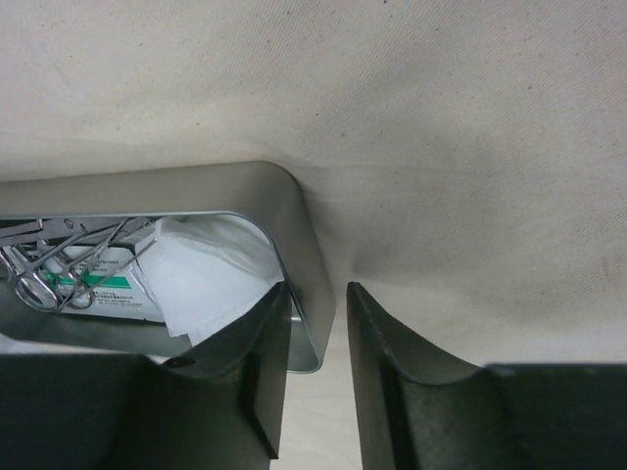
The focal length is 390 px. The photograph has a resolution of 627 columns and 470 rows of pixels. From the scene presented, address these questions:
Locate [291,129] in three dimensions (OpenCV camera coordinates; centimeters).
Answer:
(-0.9, -3.5, 12.1)

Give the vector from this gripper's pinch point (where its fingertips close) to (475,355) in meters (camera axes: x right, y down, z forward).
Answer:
(0.070, 0.033, 0.022)

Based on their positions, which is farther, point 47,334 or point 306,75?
point 47,334

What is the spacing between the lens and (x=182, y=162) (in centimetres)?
14.2

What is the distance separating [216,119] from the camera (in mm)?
126

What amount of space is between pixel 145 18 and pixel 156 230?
7.6cm

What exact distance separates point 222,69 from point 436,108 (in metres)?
0.063

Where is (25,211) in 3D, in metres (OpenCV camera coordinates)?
(-0.107, -0.011, 0.138)

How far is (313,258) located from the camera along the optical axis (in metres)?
0.144

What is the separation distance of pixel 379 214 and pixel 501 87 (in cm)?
5.4

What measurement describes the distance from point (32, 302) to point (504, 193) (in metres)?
0.250

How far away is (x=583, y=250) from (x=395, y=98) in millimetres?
78

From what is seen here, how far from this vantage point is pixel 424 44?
9.6 centimetres

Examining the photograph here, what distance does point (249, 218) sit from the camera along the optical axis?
0.109 m

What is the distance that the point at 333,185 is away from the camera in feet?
0.431

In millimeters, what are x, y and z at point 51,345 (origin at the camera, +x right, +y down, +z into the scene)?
(-153, 59, 215)

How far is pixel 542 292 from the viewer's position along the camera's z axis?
0.454 ft

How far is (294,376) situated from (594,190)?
17.9cm

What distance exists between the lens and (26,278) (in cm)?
20.8

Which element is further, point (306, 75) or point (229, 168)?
point (229, 168)

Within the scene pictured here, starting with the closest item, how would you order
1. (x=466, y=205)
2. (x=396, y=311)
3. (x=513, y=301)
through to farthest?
(x=466, y=205), (x=513, y=301), (x=396, y=311)

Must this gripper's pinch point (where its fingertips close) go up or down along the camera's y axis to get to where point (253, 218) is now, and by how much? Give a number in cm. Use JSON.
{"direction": "up", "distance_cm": 2.4}

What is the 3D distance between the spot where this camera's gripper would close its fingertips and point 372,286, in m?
0.024

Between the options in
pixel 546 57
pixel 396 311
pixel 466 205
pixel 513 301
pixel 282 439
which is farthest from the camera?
pixel 282 439

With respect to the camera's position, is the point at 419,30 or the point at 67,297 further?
the point at 67,297

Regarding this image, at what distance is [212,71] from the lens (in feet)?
0.379

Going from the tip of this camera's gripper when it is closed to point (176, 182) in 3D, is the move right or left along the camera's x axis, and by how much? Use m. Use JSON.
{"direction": "left", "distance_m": 0.048}
